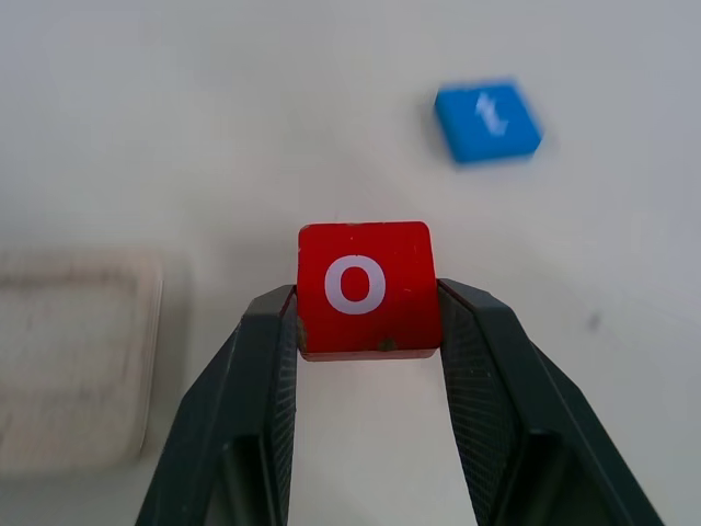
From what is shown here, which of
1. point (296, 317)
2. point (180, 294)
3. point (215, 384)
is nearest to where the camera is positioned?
point (215, 384)

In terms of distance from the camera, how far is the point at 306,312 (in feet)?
0.32

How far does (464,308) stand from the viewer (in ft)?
0.27

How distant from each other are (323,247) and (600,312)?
3.68 inches

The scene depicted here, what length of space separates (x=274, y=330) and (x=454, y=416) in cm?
4.2

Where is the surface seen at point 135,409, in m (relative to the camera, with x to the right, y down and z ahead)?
(-0.059, 0.041, 0.121)

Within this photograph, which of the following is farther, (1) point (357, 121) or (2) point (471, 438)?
(1) point (357, 121)

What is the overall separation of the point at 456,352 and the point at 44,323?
4.88 inches

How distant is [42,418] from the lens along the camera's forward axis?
0.12 meters

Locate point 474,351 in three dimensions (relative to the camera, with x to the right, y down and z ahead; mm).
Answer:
(22, 15, 74)

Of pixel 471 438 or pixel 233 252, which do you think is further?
pixel 233 252

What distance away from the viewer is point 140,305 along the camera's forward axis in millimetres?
134

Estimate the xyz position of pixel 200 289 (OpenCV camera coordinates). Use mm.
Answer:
(-45, 9, 136)

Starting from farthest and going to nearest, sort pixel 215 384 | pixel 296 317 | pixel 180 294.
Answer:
pixel 180 294 → pixel 296 317 → pixel 215 384

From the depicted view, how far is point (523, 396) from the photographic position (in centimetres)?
6.2

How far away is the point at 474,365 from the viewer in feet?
0.24

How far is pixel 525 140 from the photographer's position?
156 millimetres

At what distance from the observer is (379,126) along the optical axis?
0.540ft

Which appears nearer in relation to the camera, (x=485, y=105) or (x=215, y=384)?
(x=215, y=384)

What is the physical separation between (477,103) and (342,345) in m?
0.12

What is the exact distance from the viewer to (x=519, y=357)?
6.7cm

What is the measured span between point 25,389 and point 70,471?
0.03 metres

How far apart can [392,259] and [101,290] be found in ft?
0.31
